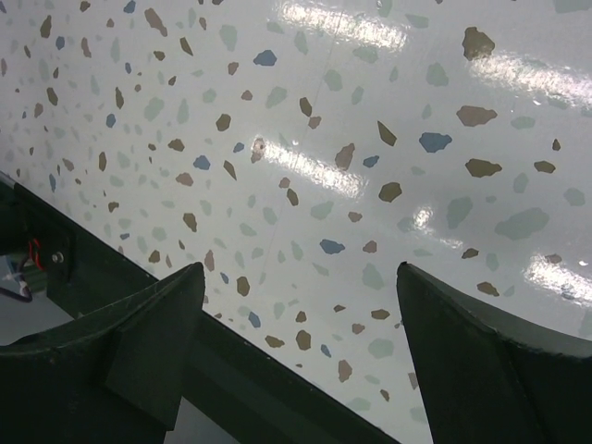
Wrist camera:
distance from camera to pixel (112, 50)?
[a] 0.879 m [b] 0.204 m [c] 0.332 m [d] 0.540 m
[c] 0.332 m
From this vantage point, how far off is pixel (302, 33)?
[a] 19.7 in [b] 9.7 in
[b] 9.7 in
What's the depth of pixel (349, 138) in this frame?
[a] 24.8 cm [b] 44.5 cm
[a] 24.8 cm
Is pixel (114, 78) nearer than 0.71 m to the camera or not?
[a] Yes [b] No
[a] Yes
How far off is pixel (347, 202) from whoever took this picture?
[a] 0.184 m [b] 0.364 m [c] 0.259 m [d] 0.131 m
[c] 0.259 m
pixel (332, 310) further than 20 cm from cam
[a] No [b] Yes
[b] Yes
